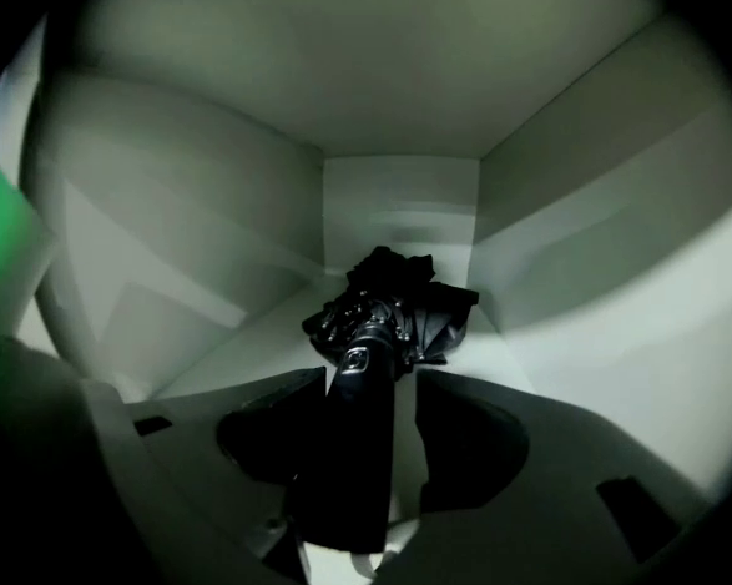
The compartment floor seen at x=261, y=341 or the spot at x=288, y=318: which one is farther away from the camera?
That's the spot at x=288, y=318.
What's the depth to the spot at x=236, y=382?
Close to 13.9 centimeters.
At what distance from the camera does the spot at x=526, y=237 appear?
Looks like 14.0 centimeters.
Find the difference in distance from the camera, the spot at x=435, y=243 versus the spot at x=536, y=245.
Approximately 18.6 centimeters.
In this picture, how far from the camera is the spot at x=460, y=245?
Looks like 30.0 centimeters.
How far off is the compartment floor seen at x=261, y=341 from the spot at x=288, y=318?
Just about 5.0 centimeters.
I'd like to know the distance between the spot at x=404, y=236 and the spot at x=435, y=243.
approx 5.7 centimeters
